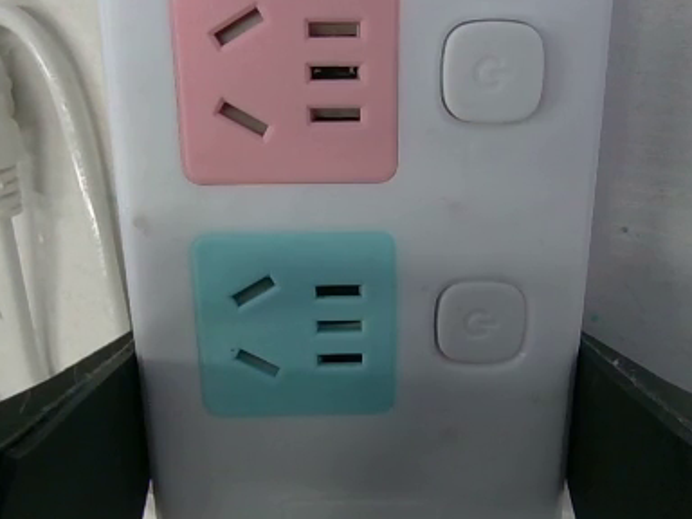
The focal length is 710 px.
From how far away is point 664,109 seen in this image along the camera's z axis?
124mm

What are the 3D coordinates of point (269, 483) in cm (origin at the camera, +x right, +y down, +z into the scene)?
(-1.3, 3.9, 12.5)

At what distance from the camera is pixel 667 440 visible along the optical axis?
90mm

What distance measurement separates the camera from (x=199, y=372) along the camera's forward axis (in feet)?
0.39

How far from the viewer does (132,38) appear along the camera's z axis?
0.337 ft

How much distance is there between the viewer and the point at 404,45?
102 mm

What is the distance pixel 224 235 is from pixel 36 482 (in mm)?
43

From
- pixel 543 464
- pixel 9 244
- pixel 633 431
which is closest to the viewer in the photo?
pixel 633 431

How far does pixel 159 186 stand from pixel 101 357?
0.116 feet

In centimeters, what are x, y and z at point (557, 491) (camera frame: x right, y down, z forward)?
(3.8, 4.2, 12.6)

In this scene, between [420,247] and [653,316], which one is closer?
[420,247]

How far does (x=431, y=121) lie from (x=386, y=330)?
0.112ft

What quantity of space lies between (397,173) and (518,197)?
0.02 meters

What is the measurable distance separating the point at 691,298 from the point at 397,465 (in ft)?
0.21

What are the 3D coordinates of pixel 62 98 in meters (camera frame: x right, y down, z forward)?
(-0.079, -0.045, 0.200)

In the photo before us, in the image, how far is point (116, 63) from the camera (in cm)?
10.4

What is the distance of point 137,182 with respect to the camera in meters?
0.11

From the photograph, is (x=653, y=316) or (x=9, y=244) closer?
(x=653, y=316)

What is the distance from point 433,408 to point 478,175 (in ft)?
0.13

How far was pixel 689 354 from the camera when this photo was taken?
134 millimetres

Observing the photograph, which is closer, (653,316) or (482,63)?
(482,63)

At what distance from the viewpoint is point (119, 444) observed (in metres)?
0.12

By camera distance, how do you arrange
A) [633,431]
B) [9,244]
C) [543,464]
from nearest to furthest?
[633,431]
[543,464]
[9,244]
